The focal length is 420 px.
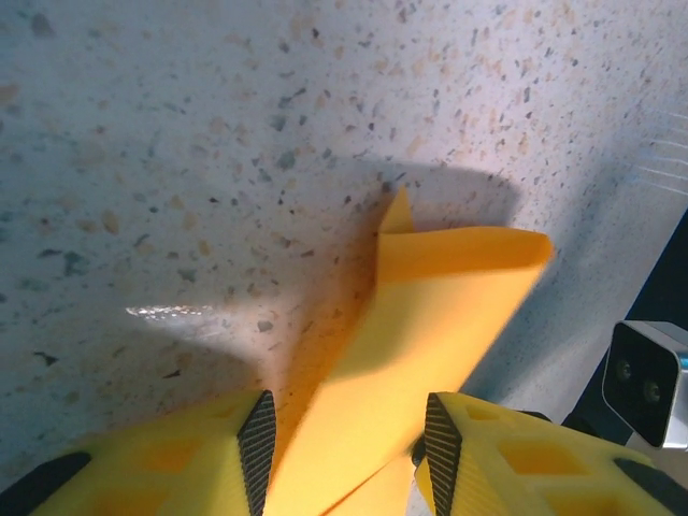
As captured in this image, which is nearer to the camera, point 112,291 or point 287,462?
point 112,291

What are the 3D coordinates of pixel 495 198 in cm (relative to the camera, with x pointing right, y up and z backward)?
(4.9, 1.9, -13.6)

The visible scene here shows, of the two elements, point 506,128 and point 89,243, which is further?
point 506,128

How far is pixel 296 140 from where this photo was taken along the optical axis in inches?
2.89

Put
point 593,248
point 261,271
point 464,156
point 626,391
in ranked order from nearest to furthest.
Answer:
point 261,271, point 464,156, point 626,391, point 593,248

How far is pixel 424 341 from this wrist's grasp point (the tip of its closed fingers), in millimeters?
34

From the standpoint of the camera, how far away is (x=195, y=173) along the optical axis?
64 mm

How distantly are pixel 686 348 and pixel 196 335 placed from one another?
0.597ft

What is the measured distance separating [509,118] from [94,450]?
12.4 centimetres

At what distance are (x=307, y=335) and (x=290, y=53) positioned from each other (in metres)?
0.06

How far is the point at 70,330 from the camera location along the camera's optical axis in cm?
6.1

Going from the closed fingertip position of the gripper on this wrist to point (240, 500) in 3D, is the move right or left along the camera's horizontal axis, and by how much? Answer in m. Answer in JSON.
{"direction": "left", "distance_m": 0.018}

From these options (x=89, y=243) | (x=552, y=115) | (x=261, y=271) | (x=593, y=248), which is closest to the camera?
(x=89, y=243)

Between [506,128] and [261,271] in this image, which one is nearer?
[261,271]

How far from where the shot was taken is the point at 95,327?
6.3 cm

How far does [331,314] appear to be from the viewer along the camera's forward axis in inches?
4.03

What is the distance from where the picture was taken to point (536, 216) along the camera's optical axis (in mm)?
168

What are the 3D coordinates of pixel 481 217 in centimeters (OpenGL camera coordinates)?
(4.4, 1.3, -13.4)

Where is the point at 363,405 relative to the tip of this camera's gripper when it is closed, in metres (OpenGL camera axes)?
(0.005, -0.010, -0.030)

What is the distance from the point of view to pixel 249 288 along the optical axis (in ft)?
0.27

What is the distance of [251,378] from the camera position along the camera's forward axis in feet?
0.30

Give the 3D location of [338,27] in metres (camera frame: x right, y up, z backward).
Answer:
(-0.001, 0.038, -0.069)

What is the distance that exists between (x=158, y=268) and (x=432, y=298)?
65 mm

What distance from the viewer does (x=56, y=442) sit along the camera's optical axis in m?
0.07

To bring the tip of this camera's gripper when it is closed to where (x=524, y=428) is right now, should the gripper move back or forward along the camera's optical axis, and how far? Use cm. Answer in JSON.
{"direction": "back", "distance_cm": 2.2}

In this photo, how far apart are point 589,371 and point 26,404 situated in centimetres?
58.0
